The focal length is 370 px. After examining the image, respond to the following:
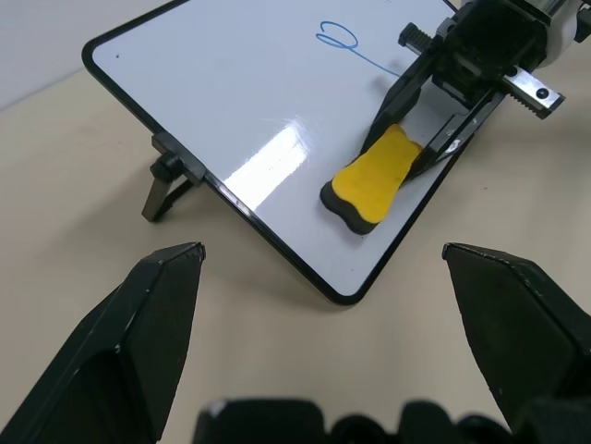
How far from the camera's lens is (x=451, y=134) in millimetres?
209

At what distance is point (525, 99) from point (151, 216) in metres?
0.247

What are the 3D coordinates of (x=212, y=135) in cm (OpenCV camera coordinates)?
(-4.4, -4.7, 19.1)

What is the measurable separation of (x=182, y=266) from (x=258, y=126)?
5.26 inches

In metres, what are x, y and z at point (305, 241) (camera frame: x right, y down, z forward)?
(0.005, 0.009, 0.189)

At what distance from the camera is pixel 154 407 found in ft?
0.222

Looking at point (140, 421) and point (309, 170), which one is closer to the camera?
point (140, 421)

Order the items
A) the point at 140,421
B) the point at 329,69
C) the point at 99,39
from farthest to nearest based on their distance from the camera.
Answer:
the point at 329,69 → the point at 99,39 → the point at 140,421

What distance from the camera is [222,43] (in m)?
0.211

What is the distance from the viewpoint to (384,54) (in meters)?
0.261

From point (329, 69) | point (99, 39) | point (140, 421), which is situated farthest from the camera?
point (329, 69)

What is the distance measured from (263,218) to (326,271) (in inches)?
1.65

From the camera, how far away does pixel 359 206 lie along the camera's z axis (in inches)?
7.63

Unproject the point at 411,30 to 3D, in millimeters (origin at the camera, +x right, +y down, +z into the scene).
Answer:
(72, -120, 223)

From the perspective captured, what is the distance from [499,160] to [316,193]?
144 millimetres

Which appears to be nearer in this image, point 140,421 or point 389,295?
point 140,421

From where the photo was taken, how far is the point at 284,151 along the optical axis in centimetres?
20.3

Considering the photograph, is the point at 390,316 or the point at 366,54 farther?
the point at 366,54

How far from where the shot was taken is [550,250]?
0.658ft

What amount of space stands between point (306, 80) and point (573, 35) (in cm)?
15.4

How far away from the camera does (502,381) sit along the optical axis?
7.5 centimetres

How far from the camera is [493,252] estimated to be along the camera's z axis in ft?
0.280
